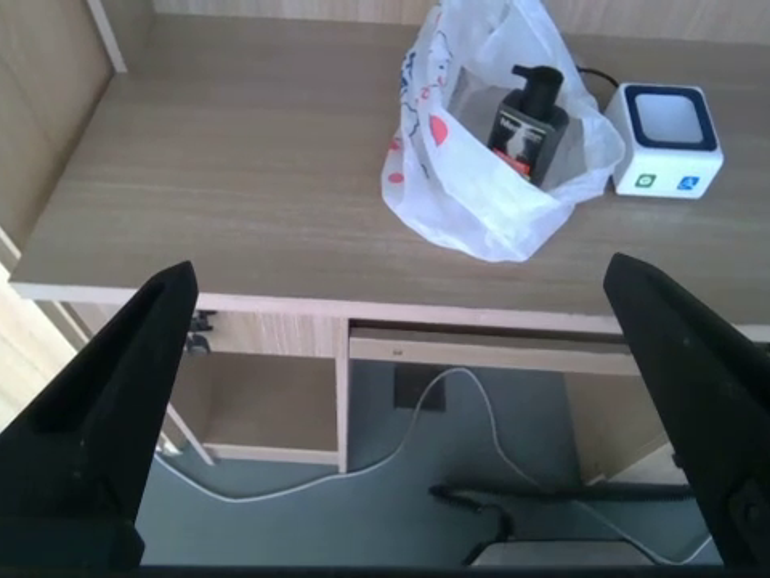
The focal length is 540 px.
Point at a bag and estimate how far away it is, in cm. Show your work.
Position in the image: (457, 195)
Edges: (402, 111), (623, 150)
Span in the image = √((623 - 402)² + (150 - 111)²) = 224 px
Real span ≈ 21.2 cm
Distance from the camera = focal length · real span / span in the image = 540 · 21.2 / 224 = 51.1 cm
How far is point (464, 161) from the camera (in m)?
0.455
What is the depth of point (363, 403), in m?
1.150
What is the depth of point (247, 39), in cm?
70.7
